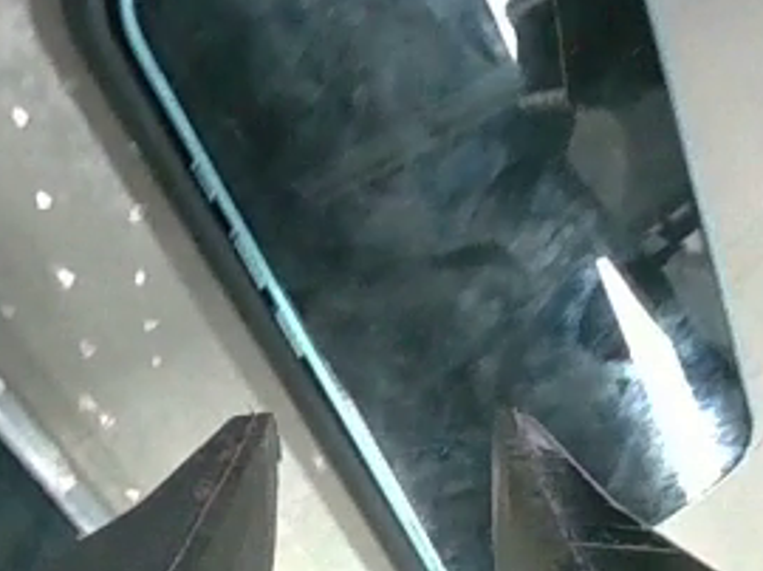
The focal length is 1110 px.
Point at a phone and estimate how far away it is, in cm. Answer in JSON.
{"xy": [374, 46], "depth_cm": 15.4}
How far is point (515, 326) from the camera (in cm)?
18.5
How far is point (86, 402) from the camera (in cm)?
16.3
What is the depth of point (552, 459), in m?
0.123
